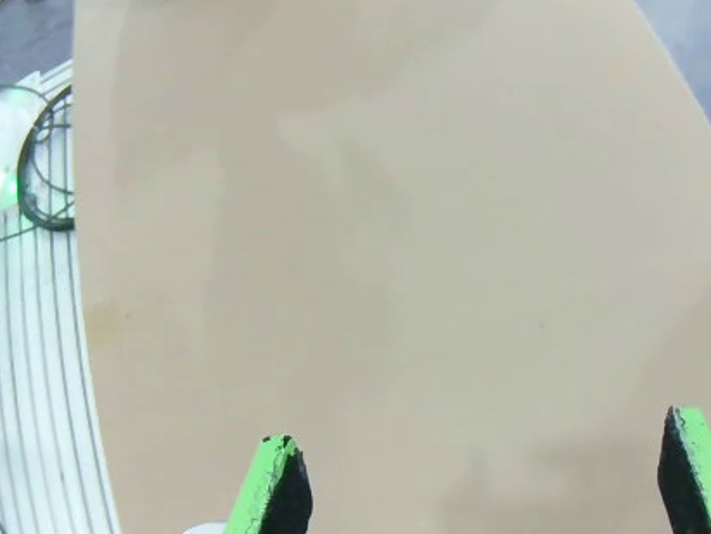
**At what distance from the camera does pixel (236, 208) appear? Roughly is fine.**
0.52 metres

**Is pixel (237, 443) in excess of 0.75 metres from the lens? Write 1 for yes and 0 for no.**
0

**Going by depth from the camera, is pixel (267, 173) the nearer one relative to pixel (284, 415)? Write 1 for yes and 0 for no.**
0

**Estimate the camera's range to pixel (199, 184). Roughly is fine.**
0.54 metres

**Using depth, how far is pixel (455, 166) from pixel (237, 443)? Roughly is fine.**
0.26 metres

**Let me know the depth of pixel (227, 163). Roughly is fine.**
0.54 metres

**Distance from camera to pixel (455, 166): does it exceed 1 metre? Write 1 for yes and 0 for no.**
0

